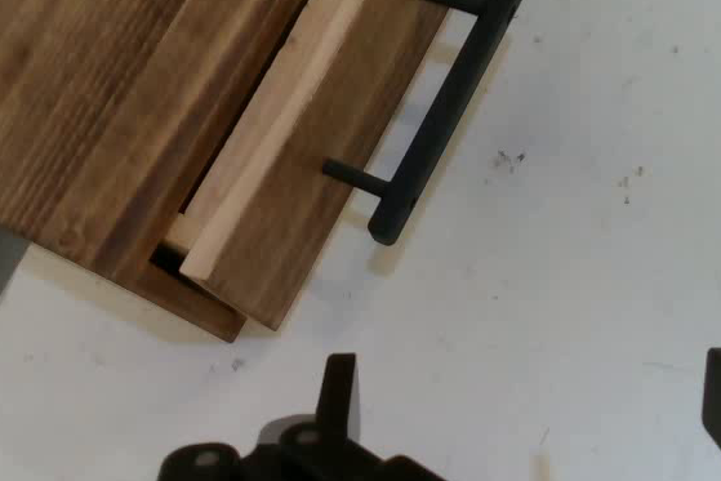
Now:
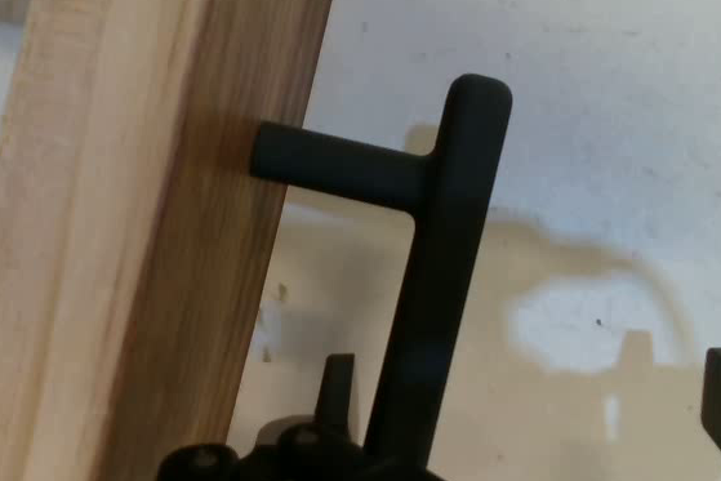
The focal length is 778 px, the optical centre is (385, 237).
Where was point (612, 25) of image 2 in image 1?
out of view
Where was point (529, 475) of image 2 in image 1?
out of view
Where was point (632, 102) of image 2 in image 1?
out of view
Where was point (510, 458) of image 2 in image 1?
out of view
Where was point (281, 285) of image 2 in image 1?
[641, 164]
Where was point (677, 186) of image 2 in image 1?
out of view
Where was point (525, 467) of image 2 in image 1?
out of view
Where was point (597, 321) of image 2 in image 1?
out of view
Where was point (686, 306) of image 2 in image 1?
out of view
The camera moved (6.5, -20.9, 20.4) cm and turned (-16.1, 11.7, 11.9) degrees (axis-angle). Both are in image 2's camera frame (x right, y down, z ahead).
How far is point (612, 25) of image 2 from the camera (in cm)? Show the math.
Same point in image 1: out of view, so can't triangulate
Depth by eye ~ 24.5 cm
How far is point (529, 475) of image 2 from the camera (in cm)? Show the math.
Same point in image 1: out of view, so can't triangulate
Depth by eye ~ 24.0 cm
